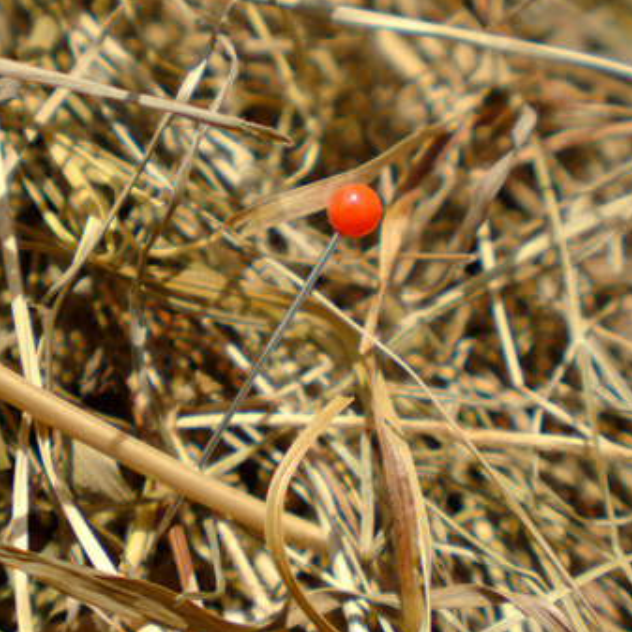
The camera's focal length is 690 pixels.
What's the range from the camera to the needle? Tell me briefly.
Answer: That's 2.1 inches.
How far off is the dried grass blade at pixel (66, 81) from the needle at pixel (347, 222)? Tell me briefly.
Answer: It comes to 1.0 inches.
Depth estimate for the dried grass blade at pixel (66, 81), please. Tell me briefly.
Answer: 2.2 inches, roughly.
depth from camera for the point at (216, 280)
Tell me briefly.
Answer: The camera is 2.6 inches from the point at (216, 280).
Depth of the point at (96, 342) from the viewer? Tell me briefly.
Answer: Looks like 2.7 inches.
